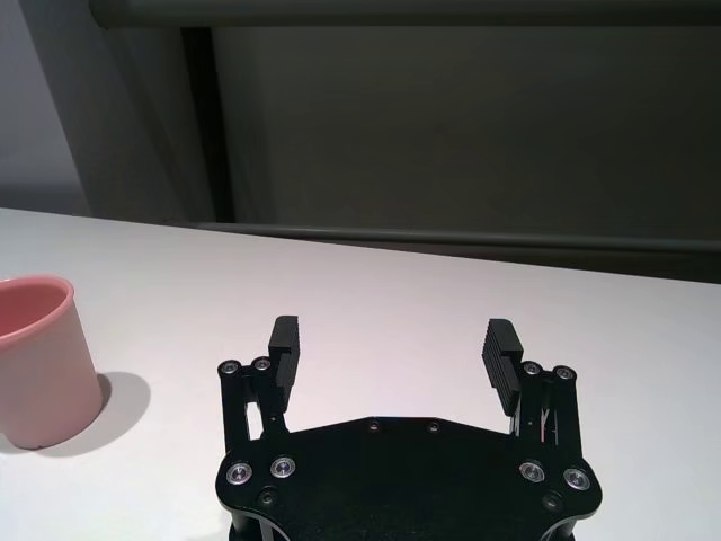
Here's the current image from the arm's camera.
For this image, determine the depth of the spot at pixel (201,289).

0.405 m or so.

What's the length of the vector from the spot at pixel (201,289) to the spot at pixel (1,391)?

roughly 0.190 m

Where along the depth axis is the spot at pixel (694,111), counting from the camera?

Around 0.782 m.

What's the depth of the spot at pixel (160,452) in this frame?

It's about 0.254 m away.

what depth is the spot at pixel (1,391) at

Looks like 0.225 m.

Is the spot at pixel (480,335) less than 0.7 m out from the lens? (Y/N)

Y

